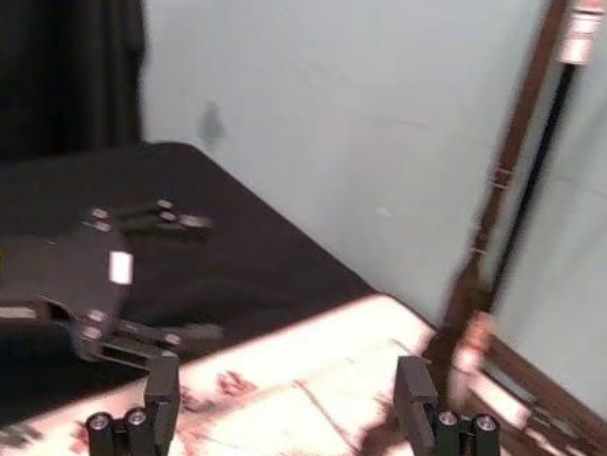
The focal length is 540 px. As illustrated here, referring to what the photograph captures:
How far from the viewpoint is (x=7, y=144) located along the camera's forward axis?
850 millimetres

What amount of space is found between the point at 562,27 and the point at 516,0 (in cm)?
14.1

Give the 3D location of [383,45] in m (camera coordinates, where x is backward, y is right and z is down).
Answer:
(-0.468, 0.070, -0.159)

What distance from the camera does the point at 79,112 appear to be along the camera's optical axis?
2.899 ft

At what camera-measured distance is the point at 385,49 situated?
468 millimetres

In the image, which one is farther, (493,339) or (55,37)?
(55,37)

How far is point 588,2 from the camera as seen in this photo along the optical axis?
21.8 centimetres

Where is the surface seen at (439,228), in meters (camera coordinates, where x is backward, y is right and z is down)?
(-0.468, 0.115, 0.000)

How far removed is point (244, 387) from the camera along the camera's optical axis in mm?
408

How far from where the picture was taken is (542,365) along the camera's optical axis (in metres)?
0.421

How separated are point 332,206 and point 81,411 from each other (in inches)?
12.44

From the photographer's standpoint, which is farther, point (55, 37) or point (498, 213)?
point (55, 37)

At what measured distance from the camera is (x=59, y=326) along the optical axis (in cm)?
43.5

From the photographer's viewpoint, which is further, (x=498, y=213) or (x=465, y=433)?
(x=498, y=213)

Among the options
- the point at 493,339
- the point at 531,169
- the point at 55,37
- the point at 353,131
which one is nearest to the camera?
the point at 531,169

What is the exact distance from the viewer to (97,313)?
0.914 feet

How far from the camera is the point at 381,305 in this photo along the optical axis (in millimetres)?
509

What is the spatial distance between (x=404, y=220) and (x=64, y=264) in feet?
1.006

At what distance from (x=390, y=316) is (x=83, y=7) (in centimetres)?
66.7

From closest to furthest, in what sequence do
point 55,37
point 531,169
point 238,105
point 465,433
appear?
point 465,433 < point 531,169 < point 238,105 < point 55,37

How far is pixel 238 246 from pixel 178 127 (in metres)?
0.340

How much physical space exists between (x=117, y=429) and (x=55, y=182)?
0.593 meters

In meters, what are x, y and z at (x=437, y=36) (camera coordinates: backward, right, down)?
(-0.423, 0.105, -0.151)
